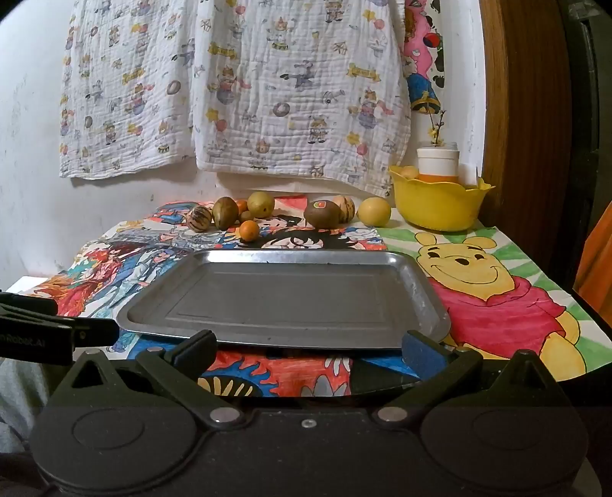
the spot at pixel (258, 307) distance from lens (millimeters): 282
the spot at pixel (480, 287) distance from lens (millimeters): 320
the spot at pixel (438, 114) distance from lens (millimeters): 540
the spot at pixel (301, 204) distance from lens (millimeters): 636
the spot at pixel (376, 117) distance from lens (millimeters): 527
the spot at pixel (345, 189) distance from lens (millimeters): 626
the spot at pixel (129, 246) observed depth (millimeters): 406
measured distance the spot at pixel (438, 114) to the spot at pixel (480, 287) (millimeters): 436
